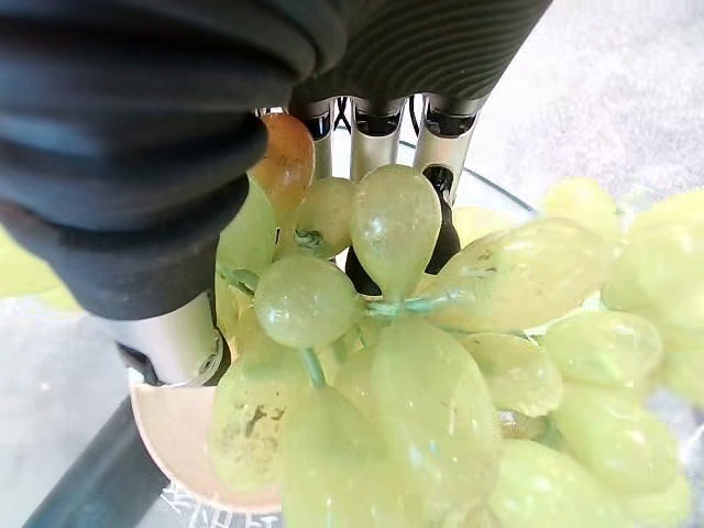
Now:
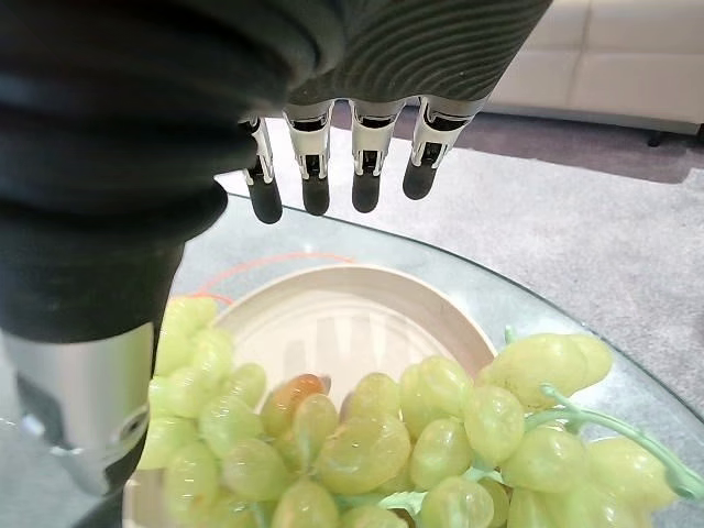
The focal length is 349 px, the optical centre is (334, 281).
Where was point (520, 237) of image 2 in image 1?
[508, 86]
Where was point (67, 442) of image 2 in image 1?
moved
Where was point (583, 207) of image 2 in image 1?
[580, 36]
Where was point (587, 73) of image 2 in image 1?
out of view
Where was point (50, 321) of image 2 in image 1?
on the gripper
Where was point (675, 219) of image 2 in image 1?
[679, 38]
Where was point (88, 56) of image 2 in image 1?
on the gripper
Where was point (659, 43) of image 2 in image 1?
out of view
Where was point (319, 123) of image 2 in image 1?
on the gripper
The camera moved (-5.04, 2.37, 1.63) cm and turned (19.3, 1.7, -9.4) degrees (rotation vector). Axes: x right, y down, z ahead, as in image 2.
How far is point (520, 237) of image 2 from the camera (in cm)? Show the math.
In image 1: (508, 86)
Lens distortion: small
With the camera's turn undone = (508, 86) rotated by (-19.3, -1.7, 9.4) degrees = (495, 247)
Disparity in x = 495 - 520 = -25 px
Pixels from centre = 495 - 334 = 161 px
Depth = (focal length * move right - pixels from centre * move ahead) / disparity = (349 * (-5.04) - 161 * 1.63) / (-25) = (-1758.96 - 262.43) / (-25) = -2021.39 / (-25) = 80.9 cm
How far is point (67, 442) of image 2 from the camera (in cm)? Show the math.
In image 1: it moved, so can't triangulate
Estimated depth ~ 7.9 cm
